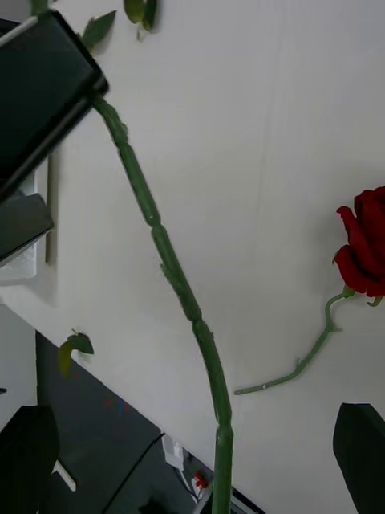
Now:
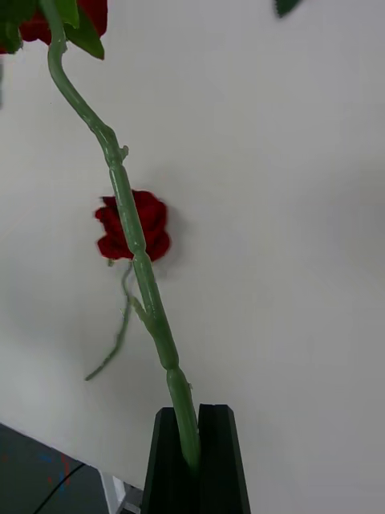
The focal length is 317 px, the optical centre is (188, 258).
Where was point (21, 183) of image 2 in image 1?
[176, 137]
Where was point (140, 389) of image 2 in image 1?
[320, 433]
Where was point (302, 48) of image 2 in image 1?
out of view
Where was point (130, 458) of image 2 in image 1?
[282, 495]
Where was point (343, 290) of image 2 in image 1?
out of view
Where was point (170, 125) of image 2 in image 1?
out of view
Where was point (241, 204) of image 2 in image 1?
out of view
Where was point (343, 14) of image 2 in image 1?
out of view
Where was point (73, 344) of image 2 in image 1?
[223, 349]
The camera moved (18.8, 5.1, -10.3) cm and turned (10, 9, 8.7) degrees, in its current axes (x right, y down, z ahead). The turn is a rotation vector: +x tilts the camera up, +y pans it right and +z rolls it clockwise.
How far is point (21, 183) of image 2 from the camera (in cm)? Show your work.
In image 1: (176, 137)
Lens distortion: small
With the camera's turn undone = (176, 137) rotated by (-10, -9, -8.7) degrees = (114, 202)
Parallax in x = 114 - 21 = 93 px
Pixels from centre = 114 - 188 = -74 px
Depth = (focal length · move right - pixels from centre · move ahead) / parallax = (317 · 18.8 - (-74) · (-10.3)) / 93 = (5959.6 - 762.2) / 93 = 5197.4 / 93 = 55.9 cm
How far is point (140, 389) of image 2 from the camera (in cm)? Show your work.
In image 1: (320, 433)
Lens distortion: small
With the camera's turn undone = (320, 433) rotated by (-10, -9, -8.7) degrees = (306, 479)
Parallax in x = 306 - 140 = 166 px
Pixels from centre = 306 - 188 = 118 px
Depth = (focal length · move right - pixels from centre · move ahead) / parallax = (317 · 18.8 - 118 · (-10.3)) / 166 = (5959.6 - (-1215.4)) / 166 = 7175 / 166 = 43.2 cm
